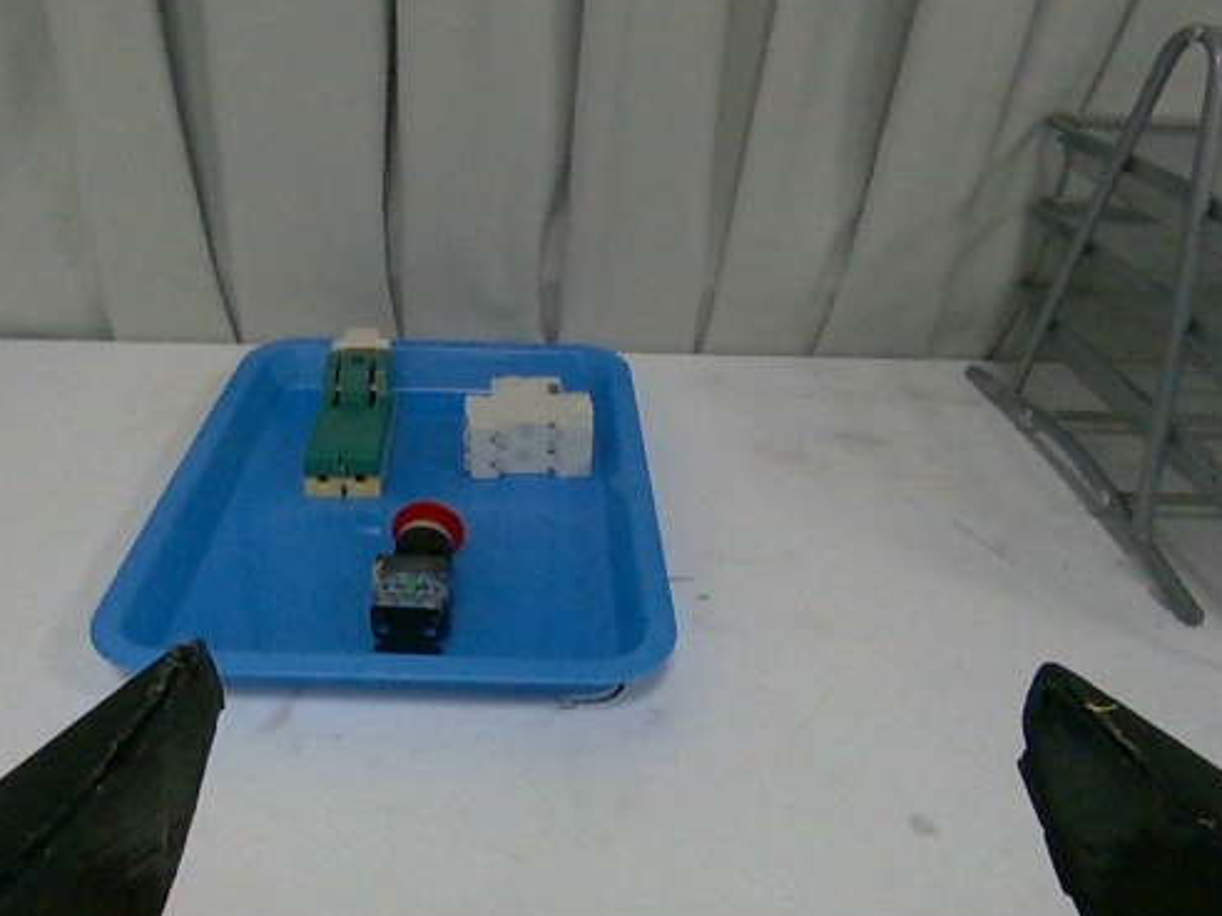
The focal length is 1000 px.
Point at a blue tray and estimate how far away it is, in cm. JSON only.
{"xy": [242, 556], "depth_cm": 54.2}
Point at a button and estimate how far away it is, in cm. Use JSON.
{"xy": [419, 578], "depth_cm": 47.4}
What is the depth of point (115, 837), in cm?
8.0
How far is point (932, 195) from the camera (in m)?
0.665
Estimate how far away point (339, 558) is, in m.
0.540
